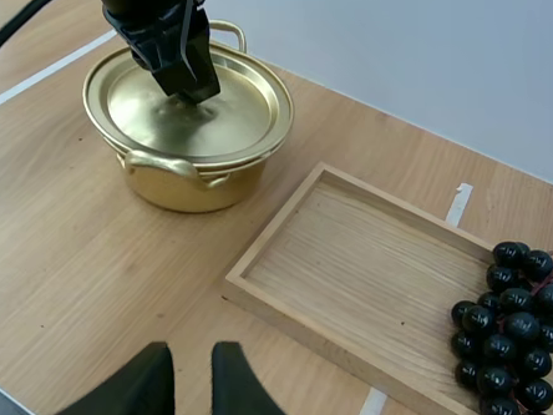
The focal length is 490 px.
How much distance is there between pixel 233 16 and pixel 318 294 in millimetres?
370

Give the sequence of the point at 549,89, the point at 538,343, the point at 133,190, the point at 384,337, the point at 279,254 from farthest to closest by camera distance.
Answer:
1. the point at 549,89
2. the point at 133,190
3. the point at 279,254
4. the point at 384,337
5. the point at 538,343

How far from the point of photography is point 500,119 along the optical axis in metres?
0.503

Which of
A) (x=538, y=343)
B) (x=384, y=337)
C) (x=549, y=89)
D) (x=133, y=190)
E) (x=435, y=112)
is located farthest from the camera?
(x=435, y=112)

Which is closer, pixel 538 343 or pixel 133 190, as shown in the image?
pixel 538 343

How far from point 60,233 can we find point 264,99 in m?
0.206

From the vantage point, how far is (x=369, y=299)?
376mm

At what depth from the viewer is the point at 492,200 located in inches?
19.16

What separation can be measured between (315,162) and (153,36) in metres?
0.231

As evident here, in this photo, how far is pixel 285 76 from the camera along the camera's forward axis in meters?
0.582

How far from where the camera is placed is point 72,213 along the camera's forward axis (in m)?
0.400

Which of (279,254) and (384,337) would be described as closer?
(384,337)

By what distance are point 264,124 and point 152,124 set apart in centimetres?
9.0

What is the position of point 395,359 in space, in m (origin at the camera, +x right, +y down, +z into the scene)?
(0.084, 0.108, 0.344)

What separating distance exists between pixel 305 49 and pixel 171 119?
239 millimetres

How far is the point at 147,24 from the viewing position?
0.964 feet

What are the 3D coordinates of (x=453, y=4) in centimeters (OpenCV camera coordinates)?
(16.1, -18.5, 45.9)

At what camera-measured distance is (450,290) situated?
1.288 ft

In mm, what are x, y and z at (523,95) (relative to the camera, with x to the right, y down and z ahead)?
(234, -106, 477)

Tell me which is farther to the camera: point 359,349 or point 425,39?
point 425,39

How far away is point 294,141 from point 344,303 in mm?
198

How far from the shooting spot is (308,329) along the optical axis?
0.337m

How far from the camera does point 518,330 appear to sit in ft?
1.044
